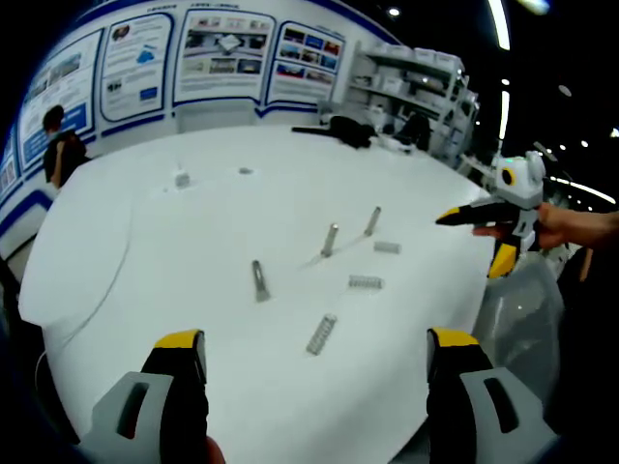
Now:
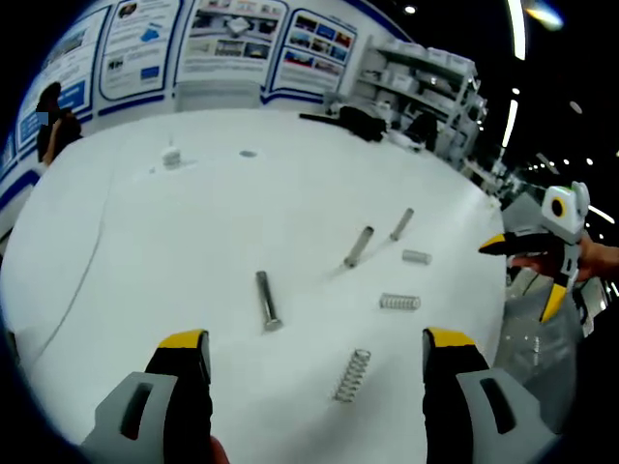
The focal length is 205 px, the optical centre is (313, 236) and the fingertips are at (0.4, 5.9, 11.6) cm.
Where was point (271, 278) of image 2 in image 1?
[263, 265]
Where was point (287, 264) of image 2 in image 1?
[276, 255]
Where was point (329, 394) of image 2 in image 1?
[303, 348]
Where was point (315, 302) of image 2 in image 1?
[296, 282]
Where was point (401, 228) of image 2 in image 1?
[373, 224]
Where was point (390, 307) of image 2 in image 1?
[358, 286]
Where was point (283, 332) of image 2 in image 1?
[271, 302]
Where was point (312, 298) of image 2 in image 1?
[294, 279]
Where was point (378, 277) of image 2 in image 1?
[350, 264]
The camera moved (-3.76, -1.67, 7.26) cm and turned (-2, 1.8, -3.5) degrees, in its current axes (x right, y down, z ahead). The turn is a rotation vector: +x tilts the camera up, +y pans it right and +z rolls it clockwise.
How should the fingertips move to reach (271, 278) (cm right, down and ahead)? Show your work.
Match in image 1: (263, 265)
Lens distortion: small
Without the rotation = (263, 265) rotated by (2, -1.8, 3.5) degrees = (255, 255)
Disparity in y = 255 - 278 = -23 px
Pixels from centre = 255 - 236 = 19 px
Depth = (focal length × move down - pixels from centre × move ahead) / disparity = (205 × (-1.67) - 19 × 7.26) / (-23) = (-342.35 - 137.94) / (-23) = -480.29 / (-23) = 20.9 cm
Right of the camera ≈ -4.4 cm
Down from the camera ≈ 4.4 cm
From the fingertips = (right, down, depth) - fingertips = (-4.4, 4.4, 20.9) - (0.4, 5.9, 11.6) = (-4.8, -1.5, 9.3) cm
Between the fingers? no
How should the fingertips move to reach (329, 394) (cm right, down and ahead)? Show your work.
Match in image 1: (303, 348)
Lens distortion: too large to triangulate
Depth by eye ≈ 13.3 cm
Right of the camera ≈ 1.3 cm
Down from the camera ≈ 13.1 cm
From the fingertips = (right, down, depth) - fingertips = (1.3, 13.1, 13.3) - (0.4, 5.9, 11.6) = (0.9, 7.2, 1.7) cm
Between the fingers? no
